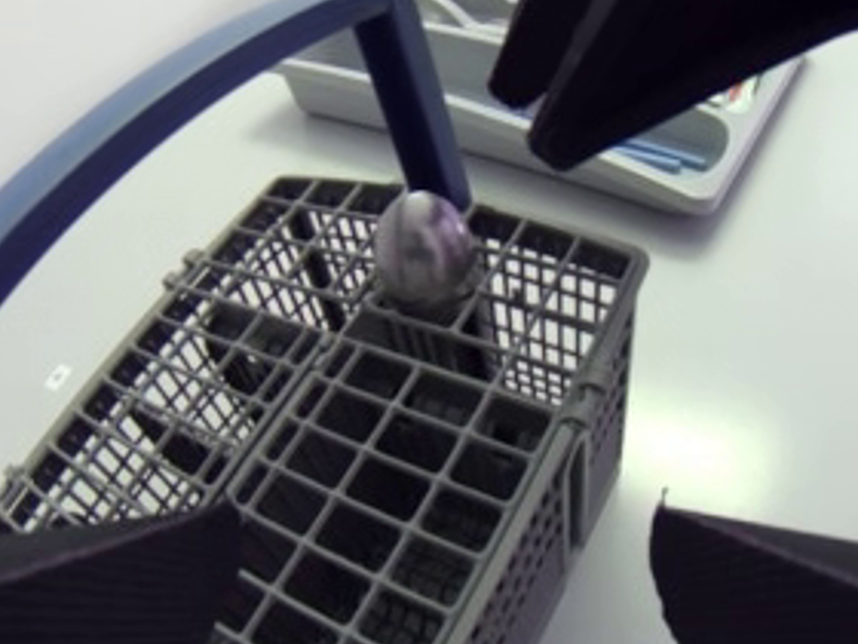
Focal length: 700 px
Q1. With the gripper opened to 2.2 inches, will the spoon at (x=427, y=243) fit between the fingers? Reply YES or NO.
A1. YES

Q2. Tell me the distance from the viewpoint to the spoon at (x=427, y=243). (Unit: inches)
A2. From the lens, the spoon at (x=427, y=243) is about 7.5 inches away.

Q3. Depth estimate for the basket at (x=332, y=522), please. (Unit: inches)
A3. The basket at (x=332, y=522) appears at a camera distance of 6.7 inches.

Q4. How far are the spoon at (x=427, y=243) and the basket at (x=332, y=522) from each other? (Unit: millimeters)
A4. The distance of the spoon at (x=427, y=243) from the basket at (x=332, y=522) is about 79 millimeters.

